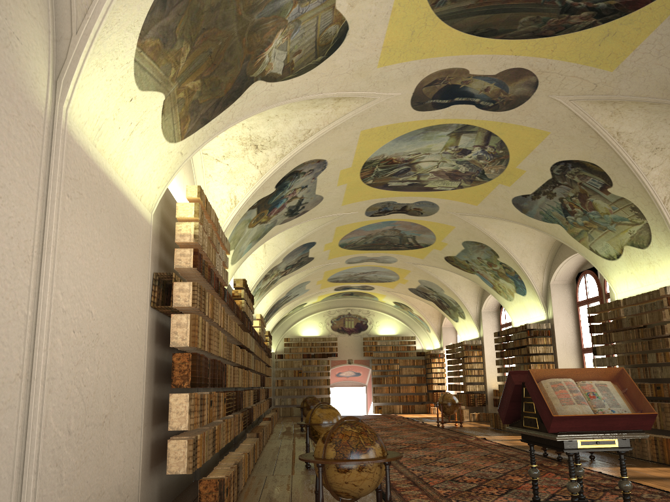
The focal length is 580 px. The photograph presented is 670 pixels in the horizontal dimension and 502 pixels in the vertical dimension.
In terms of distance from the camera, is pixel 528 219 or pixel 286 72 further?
pixel 528 219

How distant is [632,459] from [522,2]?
10439 millimetres

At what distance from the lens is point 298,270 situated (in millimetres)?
24651

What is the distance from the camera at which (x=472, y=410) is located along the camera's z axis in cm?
2981

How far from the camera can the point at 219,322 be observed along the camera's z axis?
10.8m

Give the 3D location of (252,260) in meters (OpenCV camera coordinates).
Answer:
(-2.82, -0.07, 19.91)

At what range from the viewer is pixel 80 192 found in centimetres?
531

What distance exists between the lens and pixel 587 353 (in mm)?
19892

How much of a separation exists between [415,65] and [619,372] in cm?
613

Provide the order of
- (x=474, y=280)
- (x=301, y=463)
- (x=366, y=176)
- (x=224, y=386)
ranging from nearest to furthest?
(x=224, y=386) < (x=301, y=463) < (x=366, y=176) < (x=474, y=280)

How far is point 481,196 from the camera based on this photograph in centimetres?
1722

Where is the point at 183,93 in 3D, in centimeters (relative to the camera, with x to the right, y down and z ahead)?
(-186, -208, 713)

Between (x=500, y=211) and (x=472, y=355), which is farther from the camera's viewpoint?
(x=472, y=355)

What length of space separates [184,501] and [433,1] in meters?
8.79

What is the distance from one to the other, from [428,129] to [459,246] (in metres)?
9.75

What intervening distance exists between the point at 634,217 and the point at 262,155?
9107 millimetres

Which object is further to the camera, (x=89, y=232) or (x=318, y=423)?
(x=318, y=423)

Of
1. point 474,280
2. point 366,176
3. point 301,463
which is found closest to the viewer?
point 301,463

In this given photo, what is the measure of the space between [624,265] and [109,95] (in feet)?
46.5

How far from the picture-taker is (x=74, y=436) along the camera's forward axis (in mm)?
5133

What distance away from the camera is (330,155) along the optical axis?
13284 mm

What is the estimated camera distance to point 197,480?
11.7 meters

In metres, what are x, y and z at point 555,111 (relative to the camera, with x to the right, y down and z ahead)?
(4.56, -3.12, 11.98)
